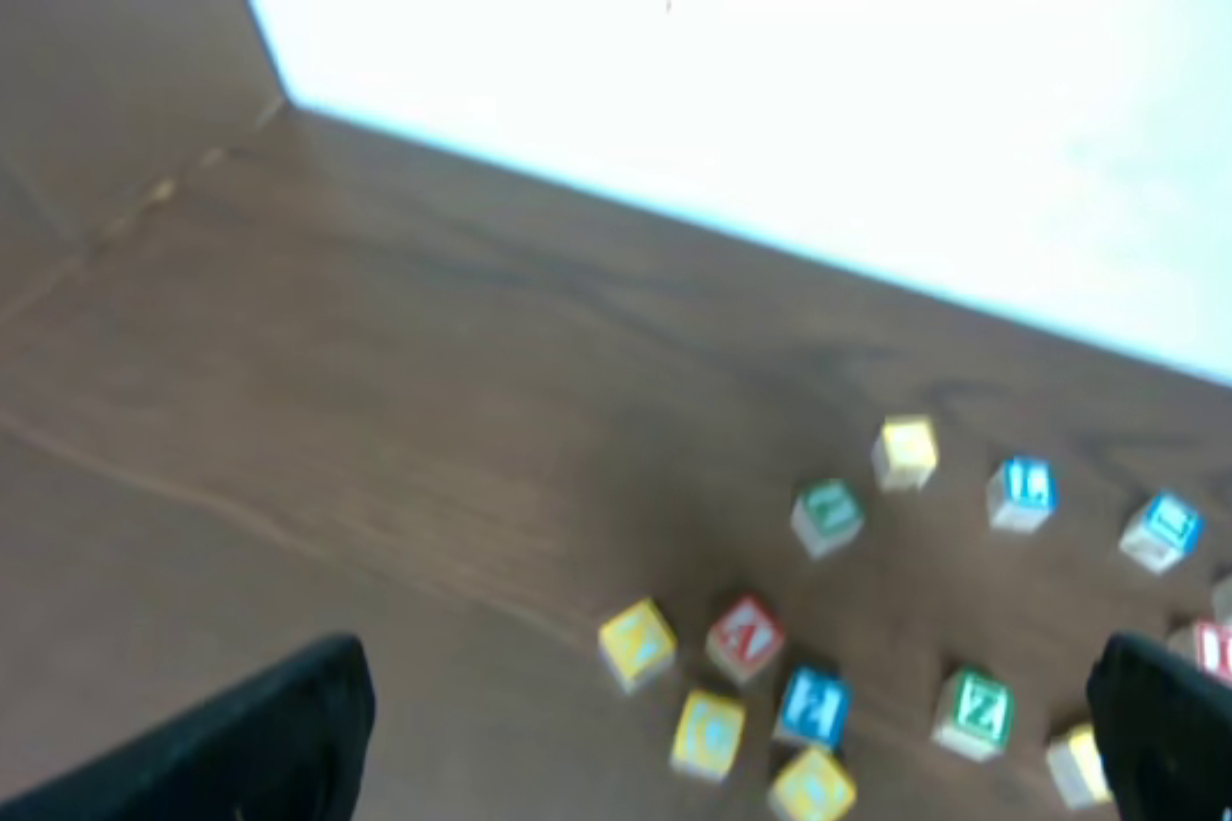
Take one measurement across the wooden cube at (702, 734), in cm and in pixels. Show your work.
Actual size ≈ 3.0 cm
Edge pixels: (679, 728), (739, 744)
Size in the image = sqrt((739 - 679)^2 + (744 - 728)^2) = 62 px
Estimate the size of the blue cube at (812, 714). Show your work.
Actual size ≈ 3.4 cm
Edge pixels: (805, 743), (822, 674)
Size in the image = sqrt((822 - 805)^2 + (743 - 674)^2) = 71 px
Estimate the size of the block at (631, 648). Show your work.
Actual size ≈ 3.5 cm
Edge pixels: (607, 664), (667, 626)
Size in the image = sqrt((667 - 607)^2 + (664 - 626)^2) = 71 px
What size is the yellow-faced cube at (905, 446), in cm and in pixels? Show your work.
Actual size ≈ 4.6 cm
Edge pixels: (905, 417), (905, 488)
Size in the image = 488 - 417 = 71 px
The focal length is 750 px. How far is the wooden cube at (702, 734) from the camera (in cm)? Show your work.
Distance from the camera = focal length * actual size / size in the image = 750 * 3.0 / 62 = 36.3 cm
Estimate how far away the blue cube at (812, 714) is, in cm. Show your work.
Distance from the camera = focal length * actual size / size in the image = 750 * 3.4 / 71 = 35.9 cm
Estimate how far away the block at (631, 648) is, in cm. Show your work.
Distance from the camera = focal length * actual size / size in the image = 750 * 3.5 / 71 = 37.0 cm
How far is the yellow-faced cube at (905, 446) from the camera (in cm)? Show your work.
Distance from the camera = focal length * actual size / size in the image = 750 * 4.6 / 71 = 48.6 cm
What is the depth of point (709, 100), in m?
0.53
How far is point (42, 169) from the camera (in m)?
0.49
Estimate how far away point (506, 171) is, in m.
0.63
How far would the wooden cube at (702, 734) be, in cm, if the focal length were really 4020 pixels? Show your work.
Distance from the camera = focal length * actual size / size in the image = 4020 * 3.0 / 62 = 194.5 cm
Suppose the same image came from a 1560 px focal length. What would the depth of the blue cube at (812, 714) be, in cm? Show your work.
Distance from the camera = focal length * actual size / size in the image = 1560 * 3.4 / 71 = 74.7 cm
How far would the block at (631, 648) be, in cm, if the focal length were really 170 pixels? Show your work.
Distance from the camera = focal length * actual size / size in the image = 170 * 3.5 / 71 = 8.4 cm
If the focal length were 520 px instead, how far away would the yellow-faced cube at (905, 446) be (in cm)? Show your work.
Distance from the camera = focal length * actual size / size in the image = 520 * 4.6 / 71 = 33.7 cm
